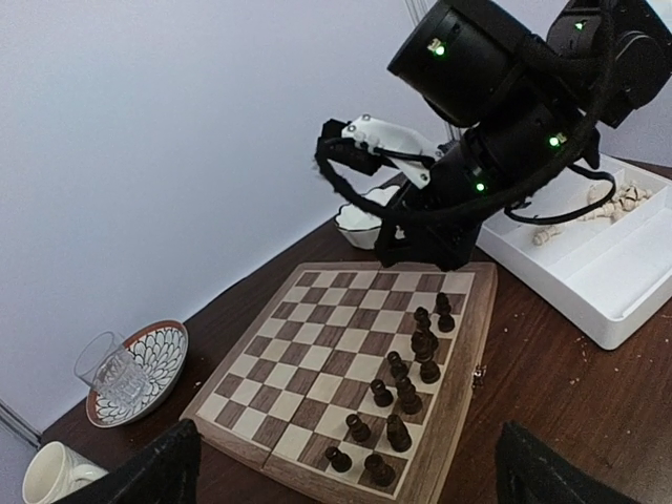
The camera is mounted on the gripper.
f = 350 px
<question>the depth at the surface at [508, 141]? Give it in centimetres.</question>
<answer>18.4 centimetres</answer>
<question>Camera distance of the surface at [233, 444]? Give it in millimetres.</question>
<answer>297 millimetres</answer>
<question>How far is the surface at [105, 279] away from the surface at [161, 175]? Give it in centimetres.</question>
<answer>19.9 centimetres</answer>
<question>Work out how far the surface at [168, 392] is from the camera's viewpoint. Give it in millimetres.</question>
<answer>407 millimetres</answer>
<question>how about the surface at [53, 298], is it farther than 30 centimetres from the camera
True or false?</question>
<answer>true</answer>
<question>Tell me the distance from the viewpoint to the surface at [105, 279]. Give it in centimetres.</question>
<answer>50.1 centimetres</answer>
